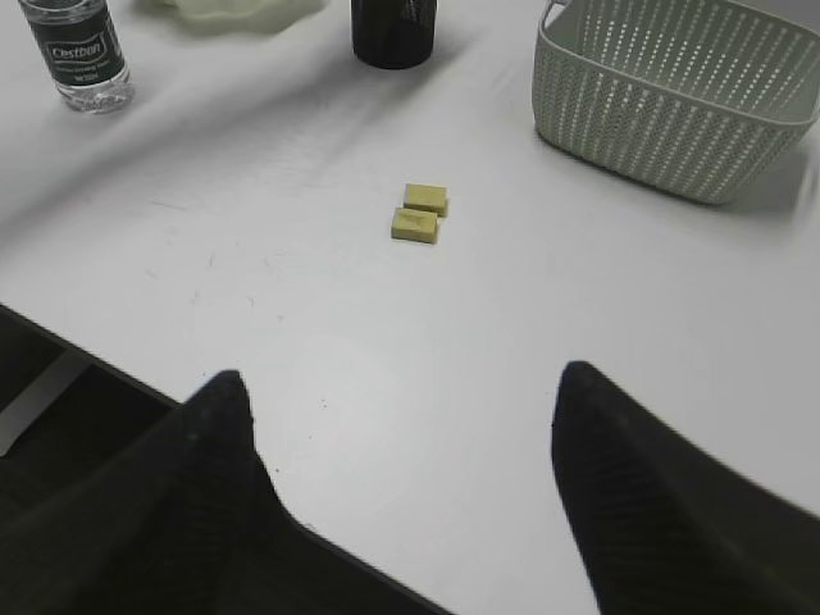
Do you know how far the fingertips are from the yellow eraser at pixel (411, 224)?
Answer:
32.9 centimetres
